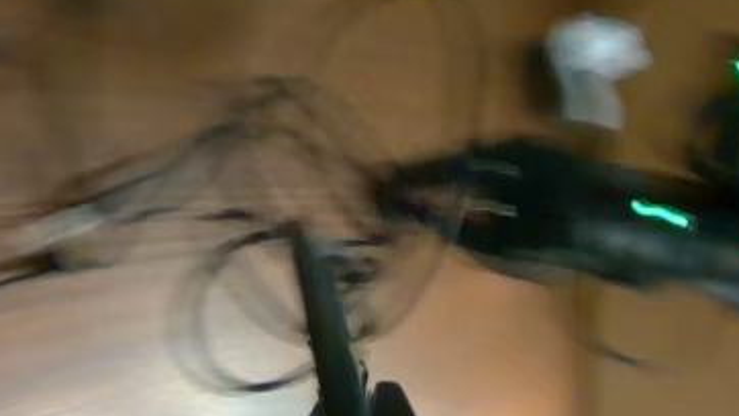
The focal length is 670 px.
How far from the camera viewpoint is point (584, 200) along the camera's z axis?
0.29 m

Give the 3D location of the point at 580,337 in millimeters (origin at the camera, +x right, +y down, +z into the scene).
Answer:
(281, 172, 884)

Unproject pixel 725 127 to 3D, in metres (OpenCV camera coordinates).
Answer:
(0.162, -0.037, 0.297)

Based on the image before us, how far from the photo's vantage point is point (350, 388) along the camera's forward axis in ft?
0.28

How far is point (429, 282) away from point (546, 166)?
27.8 centimetres

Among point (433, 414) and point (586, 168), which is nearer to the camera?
point (586, 168)

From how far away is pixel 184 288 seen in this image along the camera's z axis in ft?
1.21

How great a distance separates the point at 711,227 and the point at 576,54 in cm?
11.1

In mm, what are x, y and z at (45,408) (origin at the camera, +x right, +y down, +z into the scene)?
(-151, 94, 314)

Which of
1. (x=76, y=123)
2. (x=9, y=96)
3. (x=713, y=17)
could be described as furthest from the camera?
(x=713, y=17)

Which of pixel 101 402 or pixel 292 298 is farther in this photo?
pixel 292 298

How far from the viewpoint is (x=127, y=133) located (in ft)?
1.10

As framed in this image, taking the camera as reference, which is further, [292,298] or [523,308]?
[523,308]

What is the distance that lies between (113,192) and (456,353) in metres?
0.38

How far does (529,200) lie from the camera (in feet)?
1.01

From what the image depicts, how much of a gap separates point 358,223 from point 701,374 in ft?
2.12

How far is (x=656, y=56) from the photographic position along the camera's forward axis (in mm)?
899

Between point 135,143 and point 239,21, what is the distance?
10.0 centimetres

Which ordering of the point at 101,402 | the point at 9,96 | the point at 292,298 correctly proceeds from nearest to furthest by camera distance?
the point at 9,96 → the point at 101,402 → the point at 292,298

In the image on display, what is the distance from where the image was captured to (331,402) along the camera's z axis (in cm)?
8.2

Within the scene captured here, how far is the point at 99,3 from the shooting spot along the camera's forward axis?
316 millimetres

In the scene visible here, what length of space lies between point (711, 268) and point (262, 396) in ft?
0.89

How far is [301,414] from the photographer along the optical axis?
0.46 m
